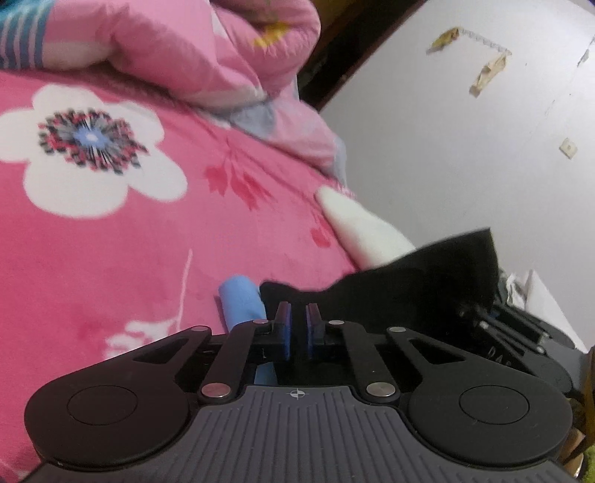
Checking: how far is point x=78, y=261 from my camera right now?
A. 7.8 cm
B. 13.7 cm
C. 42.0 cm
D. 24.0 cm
B

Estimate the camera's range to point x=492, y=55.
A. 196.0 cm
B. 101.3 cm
B

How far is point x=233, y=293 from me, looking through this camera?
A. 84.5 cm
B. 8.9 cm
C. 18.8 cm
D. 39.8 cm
C

